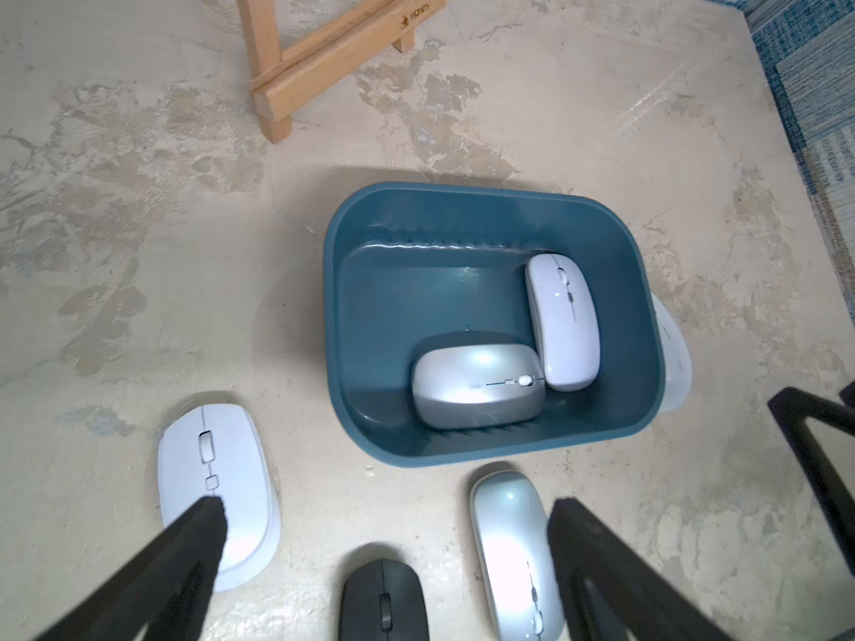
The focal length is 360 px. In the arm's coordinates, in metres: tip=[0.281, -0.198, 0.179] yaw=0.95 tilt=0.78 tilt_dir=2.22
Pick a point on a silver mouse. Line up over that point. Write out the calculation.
Silver mouse: pixel (477, 385)
Going straight down, the gripper lands at: (323, 455)
Gap right in the image ≈ 0.105 m
Gap up in the image ≈ 0.044 m
Image right, in the arm's axes = (cos(yaw), sin(yaw)) = (cos(0.95), sin(0.95)) = (0.582, 0.813)
Image up, in the arm's axes = (-sin(yaw), cos(yaw)) = (-0.813, 0.582)
Move = gap right × image right + gap up × image up = 0.105 × (0.582, 0.813) + 0.044 × (-0.813, 0.582) = (0.025, 0.111) m
New position = tip + move = (0.281, -0.198) + (0.025, 0.111) = (0.306, -0.087) m
Distance to move = √(0.025² + 0.111²) = 0.114 m
Already lined up (within 0.02 m)? 0.114 ≥ 0.02, so no
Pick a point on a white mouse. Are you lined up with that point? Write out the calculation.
White mouse: pixel (563, 322)
Going straight down, the gripper lands at: (323, 455)
Gap right in the image ≈ 0.184 m
Gap up in the image ≈ 0.092 m
Image right, in the arm's axes = (cos(yaw), sin(yaw)) = (cos(0.95), sin(0.95)) = (0.582, 0.813)
Image up, in the arm's axes = (-sin(yaw), cos(yaw)) = (-0.813, 0.582)
Move = gap right × image right + gap up × image up = 0.184 × (0.582, 0.813) + 0.092 × (-0.813, 0.582) = (0.032, 0.203) m
New position = tip + move = (0.281, -0.198) + (0.032, 0.203) = (0.313, 0.005) m
Distance to move = √(0.032² + 0.203²) = 0.206 m
Lined up (within 0.02 m)? 0.206 ≥ 0.02, so no
